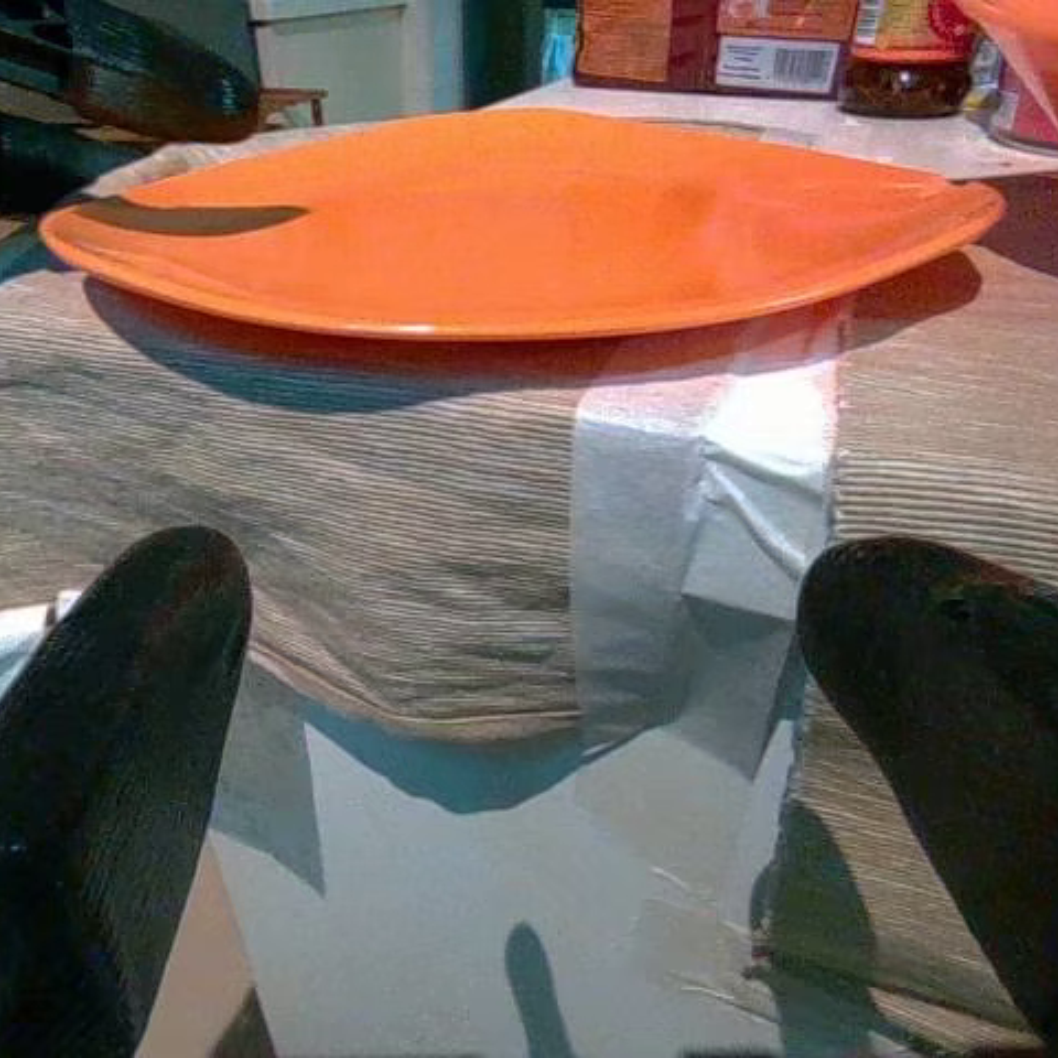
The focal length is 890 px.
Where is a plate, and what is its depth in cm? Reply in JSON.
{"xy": [516, 212], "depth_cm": 27.6}
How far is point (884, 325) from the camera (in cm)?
19.3
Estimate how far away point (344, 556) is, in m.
0.199
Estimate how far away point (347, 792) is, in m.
0.303
